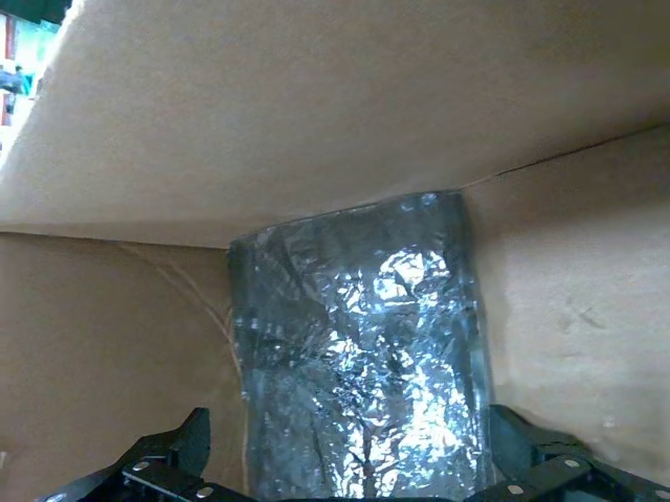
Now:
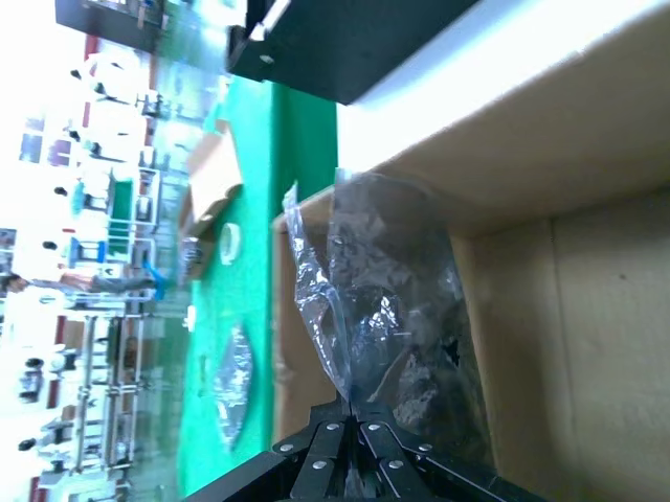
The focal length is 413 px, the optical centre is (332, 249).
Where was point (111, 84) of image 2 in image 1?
out of view
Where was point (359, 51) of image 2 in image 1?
out of view
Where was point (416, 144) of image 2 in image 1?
[52, 63]
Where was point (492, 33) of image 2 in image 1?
out of view
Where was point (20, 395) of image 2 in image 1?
out of view
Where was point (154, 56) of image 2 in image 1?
[8, 19]
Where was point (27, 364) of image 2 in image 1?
out of view
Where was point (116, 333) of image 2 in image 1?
out of view
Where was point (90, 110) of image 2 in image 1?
out of view
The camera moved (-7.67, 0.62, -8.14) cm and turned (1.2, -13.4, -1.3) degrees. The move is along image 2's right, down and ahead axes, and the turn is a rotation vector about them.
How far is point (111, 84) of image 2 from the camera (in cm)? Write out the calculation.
In image 1: out of view, so can't triangulate
Depth by eye: about 666.6 cm
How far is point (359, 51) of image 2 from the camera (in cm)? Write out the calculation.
In image 1: out of view, so can't triangulate
Depth by eye: about 43.3 cm
